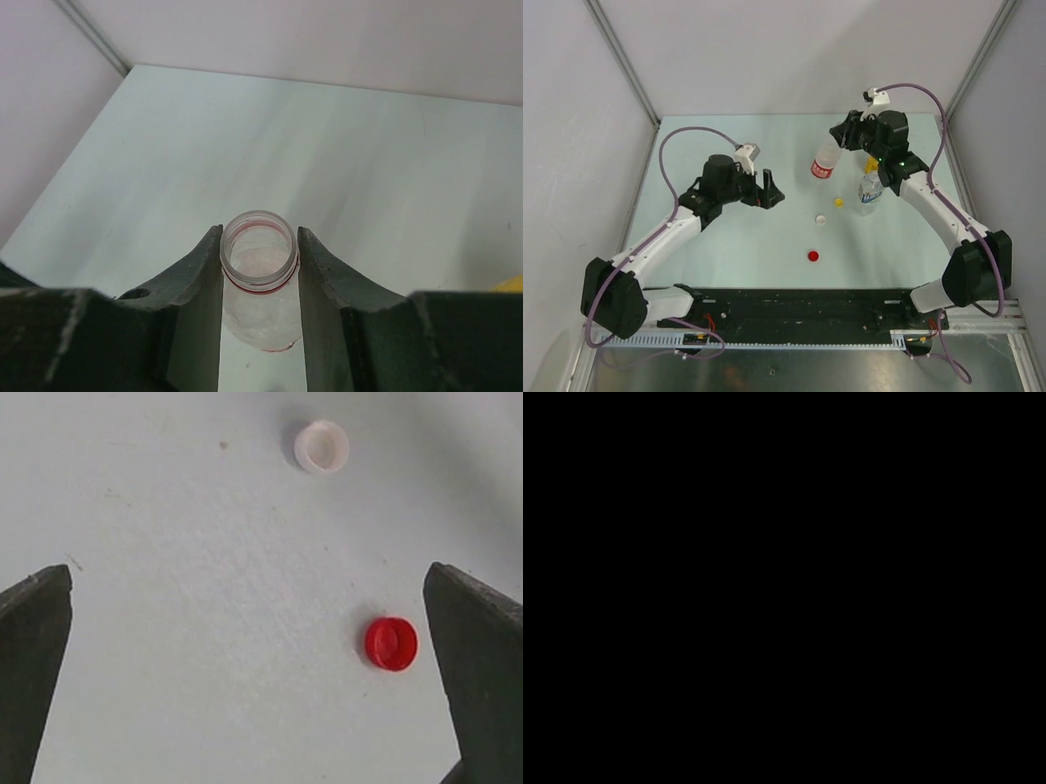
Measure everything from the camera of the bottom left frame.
**Question:** Does the red cap @ (x=390, y=642) measure less than 2 inches from side to side?
A) No
B) Yes
**Answer:** B

**Question:** What is the true 3D distance from the white cap @ (x=322, y=445) to the red cap @ (x=390, y=642)?
A) 5 inches
B) 3 inches
**Answer:** A

